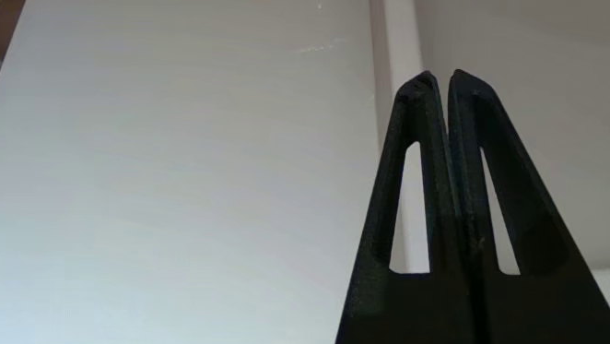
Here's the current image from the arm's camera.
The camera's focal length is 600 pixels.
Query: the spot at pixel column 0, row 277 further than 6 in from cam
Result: yes
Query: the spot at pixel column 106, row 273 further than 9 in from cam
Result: yes
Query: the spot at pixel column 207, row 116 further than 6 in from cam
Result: yes
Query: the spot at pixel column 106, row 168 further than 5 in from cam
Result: yes
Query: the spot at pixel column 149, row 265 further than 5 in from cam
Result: yes
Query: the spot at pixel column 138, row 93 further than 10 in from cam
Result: yes
